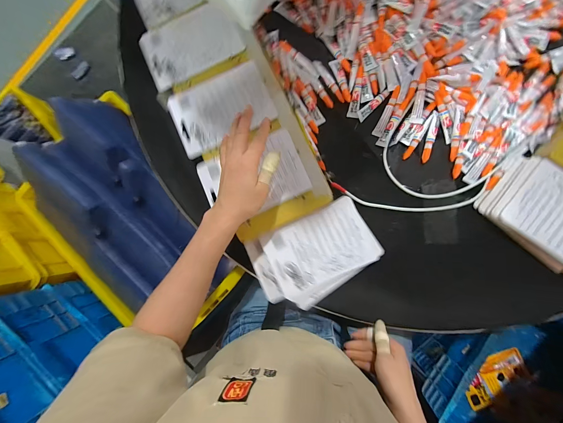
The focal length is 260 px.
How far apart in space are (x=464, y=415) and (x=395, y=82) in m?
0.835

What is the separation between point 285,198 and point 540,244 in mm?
393

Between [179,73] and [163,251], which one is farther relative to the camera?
[163,251]

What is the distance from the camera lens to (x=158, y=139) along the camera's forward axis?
0.472 metres

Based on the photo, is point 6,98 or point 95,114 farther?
point 6,98

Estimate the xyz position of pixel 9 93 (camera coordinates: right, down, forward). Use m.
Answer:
(-1.208, -0.522, 1.133)

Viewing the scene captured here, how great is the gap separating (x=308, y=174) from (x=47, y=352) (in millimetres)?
550

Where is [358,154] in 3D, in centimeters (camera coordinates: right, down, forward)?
(13.5, -10.0, 44.8)

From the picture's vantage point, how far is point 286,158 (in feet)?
1.362

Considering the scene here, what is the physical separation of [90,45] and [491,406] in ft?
7.752

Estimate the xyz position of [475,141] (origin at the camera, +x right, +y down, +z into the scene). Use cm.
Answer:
(31.6, -11.4, 41.7)

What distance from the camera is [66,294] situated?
568 mm

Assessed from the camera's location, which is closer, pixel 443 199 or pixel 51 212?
pixel 443 199

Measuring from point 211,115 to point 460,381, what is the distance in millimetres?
782

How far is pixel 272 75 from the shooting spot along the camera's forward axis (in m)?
0.431

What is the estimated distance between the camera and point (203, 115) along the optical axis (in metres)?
0.431

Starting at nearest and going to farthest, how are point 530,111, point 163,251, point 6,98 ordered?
point 530,111 < point 163,251 < point 6,98

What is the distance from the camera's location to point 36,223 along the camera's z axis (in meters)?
0.639

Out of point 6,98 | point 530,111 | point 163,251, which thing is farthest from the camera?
point 6,98

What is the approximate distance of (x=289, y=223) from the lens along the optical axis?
0.421m

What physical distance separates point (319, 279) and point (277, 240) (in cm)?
9.4

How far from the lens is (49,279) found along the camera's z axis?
0.566 metres

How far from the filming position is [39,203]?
24.72 inches
